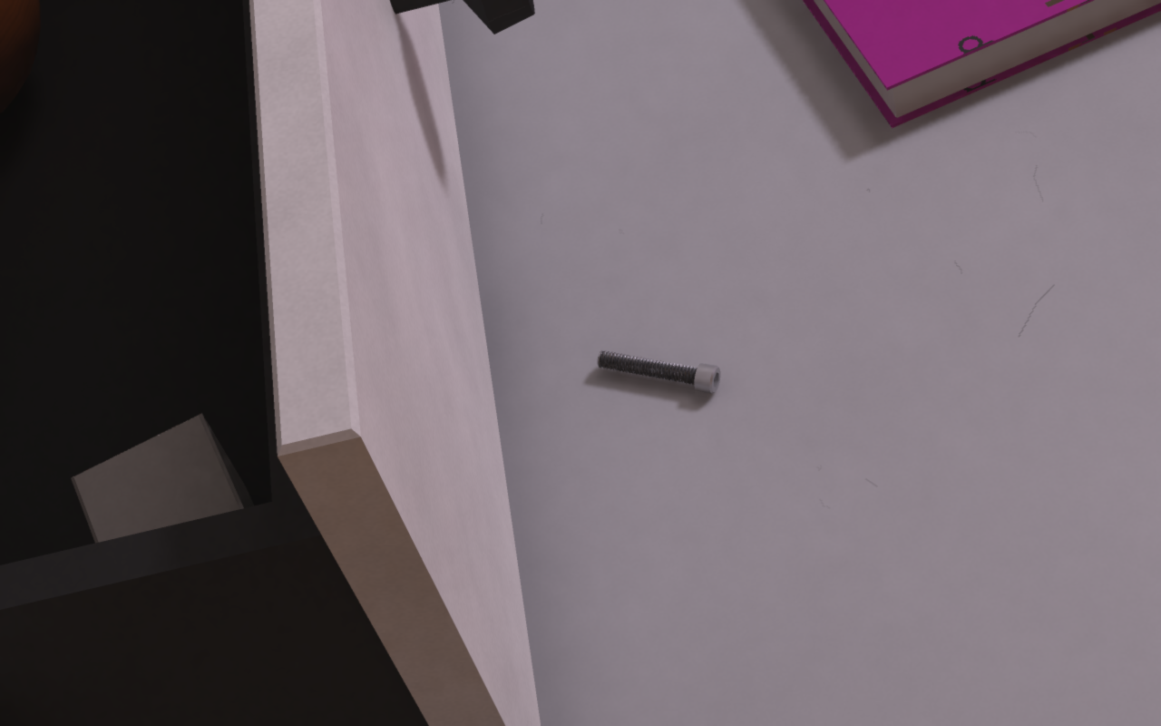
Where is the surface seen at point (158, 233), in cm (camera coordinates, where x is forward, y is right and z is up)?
(50.5, -10.0, 3.1)

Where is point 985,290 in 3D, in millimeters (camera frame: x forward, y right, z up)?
(468, 89, 16)

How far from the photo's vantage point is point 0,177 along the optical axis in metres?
0.53

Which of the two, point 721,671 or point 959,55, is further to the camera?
point 959,55

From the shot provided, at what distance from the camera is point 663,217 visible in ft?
1.64

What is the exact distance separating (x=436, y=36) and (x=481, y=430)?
129 millimetres

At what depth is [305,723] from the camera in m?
0.36

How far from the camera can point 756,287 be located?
481mm

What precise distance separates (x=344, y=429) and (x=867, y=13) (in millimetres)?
250

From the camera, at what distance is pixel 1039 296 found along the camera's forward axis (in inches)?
18.27

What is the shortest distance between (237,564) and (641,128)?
226 mm

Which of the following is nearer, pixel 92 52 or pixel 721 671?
pixel 721 671

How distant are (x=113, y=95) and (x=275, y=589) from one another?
245mm

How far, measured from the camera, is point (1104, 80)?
1.629 feet

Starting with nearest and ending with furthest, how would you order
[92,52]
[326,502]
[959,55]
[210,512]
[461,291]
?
[326,502] → [210,512] → [461,291] → [959,55] → [92,52]

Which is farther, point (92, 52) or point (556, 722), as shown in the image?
point (92, 52)

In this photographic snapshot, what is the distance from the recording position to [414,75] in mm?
451

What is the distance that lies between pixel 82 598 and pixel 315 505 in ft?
0.14

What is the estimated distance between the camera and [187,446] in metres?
0.43

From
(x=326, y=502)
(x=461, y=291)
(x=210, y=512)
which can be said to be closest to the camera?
(x=326, y=502)

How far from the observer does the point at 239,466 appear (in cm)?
45.9

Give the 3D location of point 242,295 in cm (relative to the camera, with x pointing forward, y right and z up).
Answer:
(48.8, -7.7, 1.5)

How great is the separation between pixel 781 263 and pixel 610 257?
0.131ft
